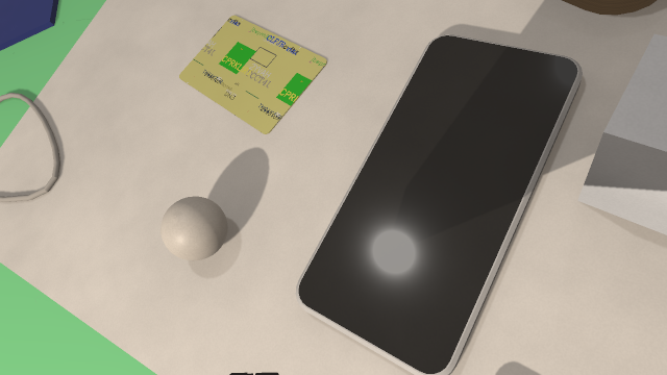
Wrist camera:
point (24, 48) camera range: 0.358 meters
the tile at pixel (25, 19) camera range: 0.367 meters
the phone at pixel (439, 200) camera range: 0.185 meters
